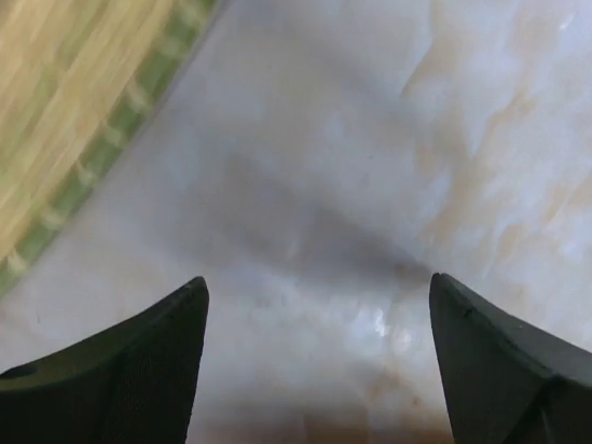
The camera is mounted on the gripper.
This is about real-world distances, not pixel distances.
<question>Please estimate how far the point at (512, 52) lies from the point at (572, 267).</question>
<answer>about 6.9 cm</answer>
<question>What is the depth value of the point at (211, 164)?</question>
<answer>about 14.6 cm</answer>
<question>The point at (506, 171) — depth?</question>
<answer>about 13.4 cm</answer>
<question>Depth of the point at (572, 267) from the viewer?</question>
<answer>about 14.1 cm</answer>
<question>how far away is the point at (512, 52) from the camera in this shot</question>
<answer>about 12.3 cm</answer>
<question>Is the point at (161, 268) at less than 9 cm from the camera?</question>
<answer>no</answer>
